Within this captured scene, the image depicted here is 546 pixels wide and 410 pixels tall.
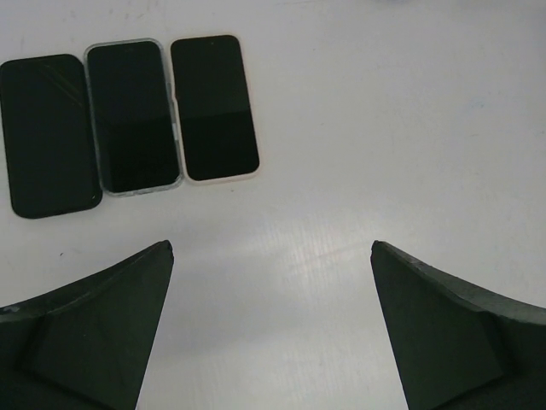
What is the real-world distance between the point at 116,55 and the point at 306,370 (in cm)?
34.8

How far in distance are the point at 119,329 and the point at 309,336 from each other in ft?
0.796

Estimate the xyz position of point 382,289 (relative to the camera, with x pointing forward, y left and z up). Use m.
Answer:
(0.135, -0.044, -0.032)

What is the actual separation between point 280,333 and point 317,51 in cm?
29.0

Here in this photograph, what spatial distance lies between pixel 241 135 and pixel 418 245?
20.8 cm

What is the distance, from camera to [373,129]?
1.146 feet

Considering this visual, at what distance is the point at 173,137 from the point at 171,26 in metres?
0.122

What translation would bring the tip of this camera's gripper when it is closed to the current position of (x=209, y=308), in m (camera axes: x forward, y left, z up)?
(0.157, 0.058, -0.073)

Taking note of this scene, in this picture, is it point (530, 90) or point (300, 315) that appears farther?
point (530, 90)

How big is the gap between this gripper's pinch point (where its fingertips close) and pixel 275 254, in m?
0.173

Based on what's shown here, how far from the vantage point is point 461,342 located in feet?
0.255

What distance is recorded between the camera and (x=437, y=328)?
0.090 metres

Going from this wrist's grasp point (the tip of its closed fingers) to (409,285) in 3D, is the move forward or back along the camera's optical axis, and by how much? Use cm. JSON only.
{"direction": "back", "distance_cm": 4.2}

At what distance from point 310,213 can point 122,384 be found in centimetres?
24.8

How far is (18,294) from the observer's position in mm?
291

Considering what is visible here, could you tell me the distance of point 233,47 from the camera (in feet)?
1.096

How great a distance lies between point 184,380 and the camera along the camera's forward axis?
29.6 cm

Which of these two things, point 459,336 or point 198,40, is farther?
point 198,40

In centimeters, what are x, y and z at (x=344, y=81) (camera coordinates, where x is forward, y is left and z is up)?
(35.4, -7.3, 13.6)

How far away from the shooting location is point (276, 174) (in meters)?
0.331

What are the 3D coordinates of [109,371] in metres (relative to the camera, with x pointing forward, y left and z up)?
(0.094, 0.047, -0.045)

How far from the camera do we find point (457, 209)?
347 mm

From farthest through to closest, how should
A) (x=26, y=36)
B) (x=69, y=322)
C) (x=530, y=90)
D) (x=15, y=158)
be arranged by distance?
(x=530, y=90) → (x=26, y=36) → (x=15, y=158) → (x=69, y=322)

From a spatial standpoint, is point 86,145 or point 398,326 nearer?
point 398,326

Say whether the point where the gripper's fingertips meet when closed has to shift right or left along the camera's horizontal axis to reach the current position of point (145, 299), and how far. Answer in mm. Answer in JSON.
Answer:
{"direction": "left", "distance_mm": 45}

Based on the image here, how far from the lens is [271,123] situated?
1.109 ft

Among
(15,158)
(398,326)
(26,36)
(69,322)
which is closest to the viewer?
(69,322)
